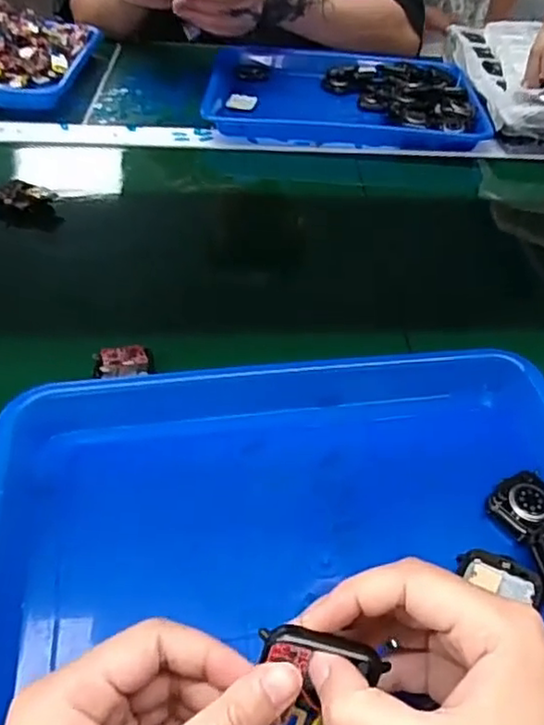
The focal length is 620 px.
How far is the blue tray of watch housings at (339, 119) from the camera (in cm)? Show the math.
Endpoints: (204, 93), (485, 110)
True size ≈ 35.3 cm
Size in pixels = √((485 − 204)² + (110 − 93)²) = 282 px
Depth = focal length × true size ÷ size in pixels = 620 × 35.3 ÷ 282 = 77.6 cm
